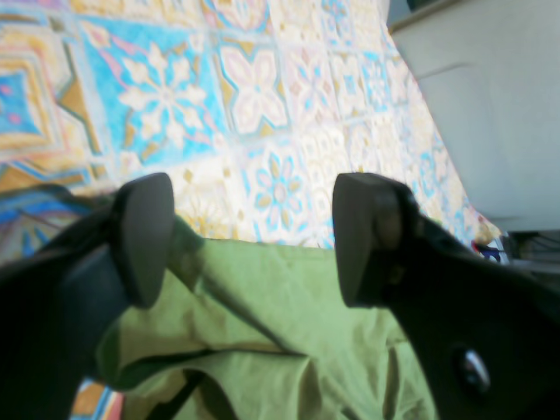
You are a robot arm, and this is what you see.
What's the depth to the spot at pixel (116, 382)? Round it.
Roughly 0.14 meters
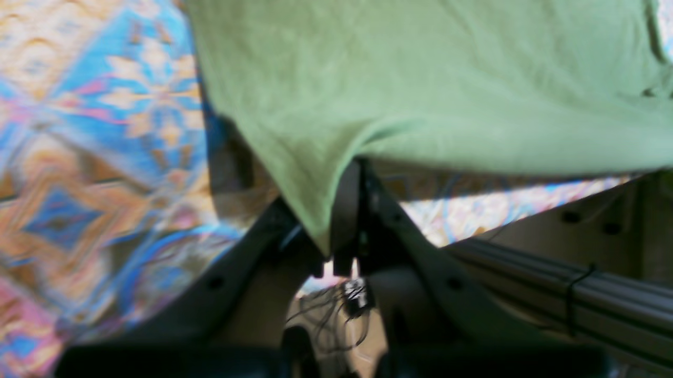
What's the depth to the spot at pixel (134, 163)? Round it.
Roughly 0.17 meters
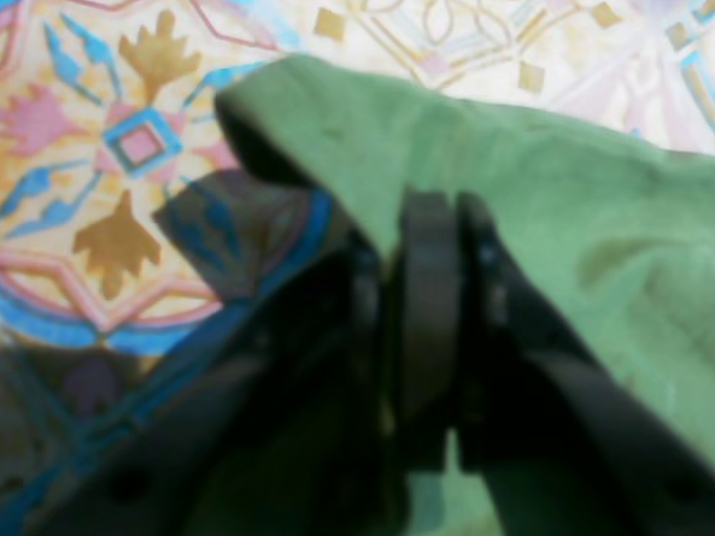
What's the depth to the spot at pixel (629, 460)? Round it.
Roughly 0.06 meters
